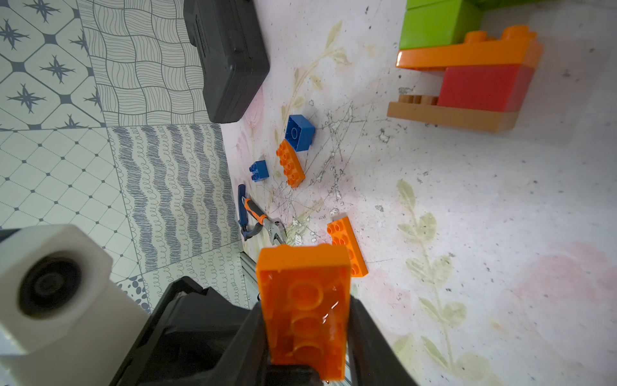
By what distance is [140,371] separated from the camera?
0.327 feet

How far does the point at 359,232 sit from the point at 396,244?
0.046 m

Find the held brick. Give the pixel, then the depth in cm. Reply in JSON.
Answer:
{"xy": [304, 301], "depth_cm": 7.7}

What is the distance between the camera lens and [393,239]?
8.18 inches

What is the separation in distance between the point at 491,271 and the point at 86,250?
229mm

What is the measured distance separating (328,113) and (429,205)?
0.140 m

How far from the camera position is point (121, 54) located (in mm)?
521

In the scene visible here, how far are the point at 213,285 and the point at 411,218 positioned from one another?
0.653 m

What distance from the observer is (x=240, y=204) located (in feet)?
1.801

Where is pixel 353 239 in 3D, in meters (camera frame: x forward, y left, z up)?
(0.248, -0.055, -0.054)

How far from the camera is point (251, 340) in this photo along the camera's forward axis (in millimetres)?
71

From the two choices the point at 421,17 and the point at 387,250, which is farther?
the point at 387,250

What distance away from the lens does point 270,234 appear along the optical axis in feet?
1.402

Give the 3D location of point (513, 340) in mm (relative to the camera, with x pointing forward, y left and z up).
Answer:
(143, -138, -94)

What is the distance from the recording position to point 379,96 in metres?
0.191

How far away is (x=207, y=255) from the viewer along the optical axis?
2.136ft

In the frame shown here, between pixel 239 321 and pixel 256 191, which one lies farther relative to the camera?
pixel 256 191

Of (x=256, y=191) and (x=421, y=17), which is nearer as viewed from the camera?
(x=421, y=17)
